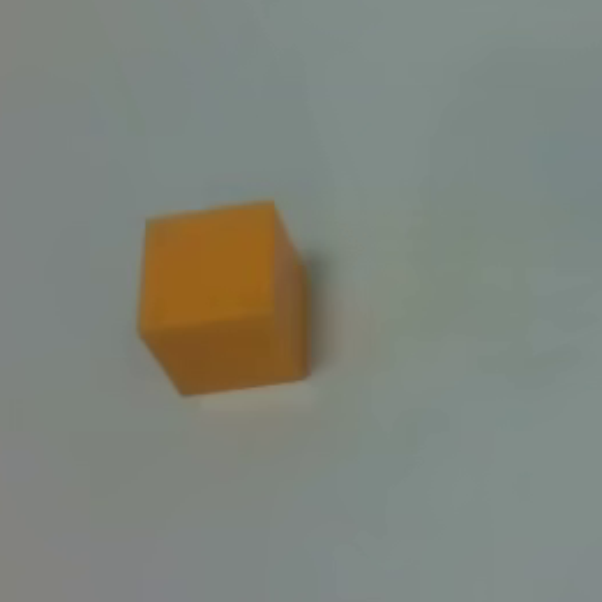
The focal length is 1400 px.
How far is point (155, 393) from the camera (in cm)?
37.6
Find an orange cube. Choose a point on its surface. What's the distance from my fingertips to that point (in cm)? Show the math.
Where the fingertips would meet: pixel (419, 598), depth ≈ 12.0 cm
Orange cube: pixel (224, 282), depth ≈ 34.9 cm
Ahead = object depth - fingertip depth = 34.9 - 12.0 = 22.9 cm
Right of the fingertips ≈ -4.4 cm
Down from the fingertips ≈ -2.1 cm
Total distance = √(ahead² + right² + down²) = √(22.9² + (-4.4)² + (-2.1)²) = 23.4 cm
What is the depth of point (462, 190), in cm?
39.9
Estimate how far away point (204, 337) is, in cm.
35.0
